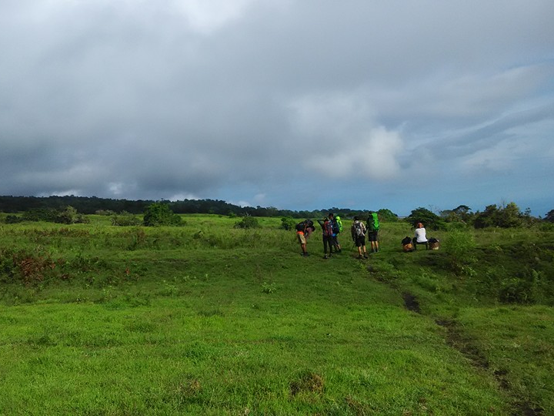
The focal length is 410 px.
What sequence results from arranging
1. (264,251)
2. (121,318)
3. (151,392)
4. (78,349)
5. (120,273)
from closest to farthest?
(151,392) < (78,349) < (121,318) < (120,273) < (264,251)

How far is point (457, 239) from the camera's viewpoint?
21.3m

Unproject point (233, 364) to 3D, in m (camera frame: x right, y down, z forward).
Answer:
(-0.92, 3.26, 8.51)

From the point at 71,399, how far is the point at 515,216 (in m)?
45.0

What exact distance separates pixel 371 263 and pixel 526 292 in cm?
707

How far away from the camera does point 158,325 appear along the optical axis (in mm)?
12393

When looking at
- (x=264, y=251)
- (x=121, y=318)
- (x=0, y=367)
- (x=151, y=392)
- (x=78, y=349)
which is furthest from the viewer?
(x=264, y=251)

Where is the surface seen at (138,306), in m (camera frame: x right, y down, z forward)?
(-5.45, 3.85, 15.71)

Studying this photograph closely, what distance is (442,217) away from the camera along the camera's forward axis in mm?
52668

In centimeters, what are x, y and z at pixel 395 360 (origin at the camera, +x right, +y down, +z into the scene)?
(257, 334, 921)

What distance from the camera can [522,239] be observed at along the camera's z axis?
24.5 m

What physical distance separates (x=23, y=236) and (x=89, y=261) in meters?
8.77

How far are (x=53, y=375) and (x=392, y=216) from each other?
66861 millimetres

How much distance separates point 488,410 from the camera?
7.09 m

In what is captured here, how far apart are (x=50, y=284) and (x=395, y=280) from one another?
16697mm

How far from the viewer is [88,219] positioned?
59052 mm

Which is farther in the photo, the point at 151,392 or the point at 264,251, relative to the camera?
the point at 264,251

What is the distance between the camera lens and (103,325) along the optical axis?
40.4 feet

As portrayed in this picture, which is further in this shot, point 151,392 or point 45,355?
point 45,355

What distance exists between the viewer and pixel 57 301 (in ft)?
54.6

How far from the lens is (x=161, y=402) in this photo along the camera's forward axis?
6653 mm

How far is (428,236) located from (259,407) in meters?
26.4

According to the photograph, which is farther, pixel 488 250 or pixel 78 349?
pixel 488 250
